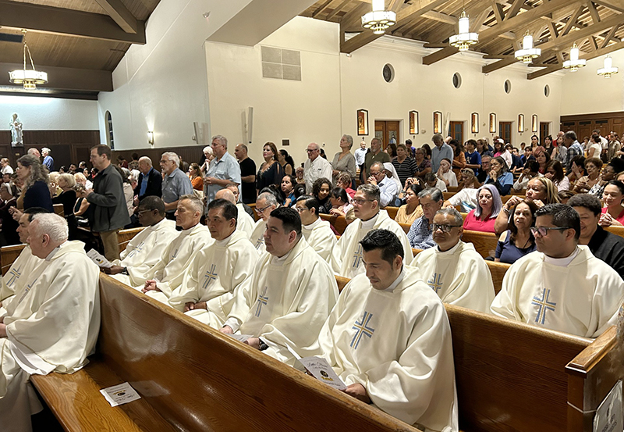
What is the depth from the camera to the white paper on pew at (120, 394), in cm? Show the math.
Edges: (99, 390), (140, 397)
Physical size across the view ~ 24.2 cm
Apparent size = sqrt((140 - 99)**2 + (397 - 390)**2) = 42 px
Focal length ~ 450 px
Distance from the camera = focal length * physical size / apparent size = 450 * 24.2 / 42 = 259.3 cm
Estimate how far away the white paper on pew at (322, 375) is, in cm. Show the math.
Edges: (310, 356), (341, 390)
Physical size across the view ~ 19.9 cm
Apparent size = sqrt((341 - 310)**2 + (390 - 356)**2) = 46 px
Distance from the camera = focal length * physical size / apparent size = 450 * 19.9 / 46 = 194.7 cm
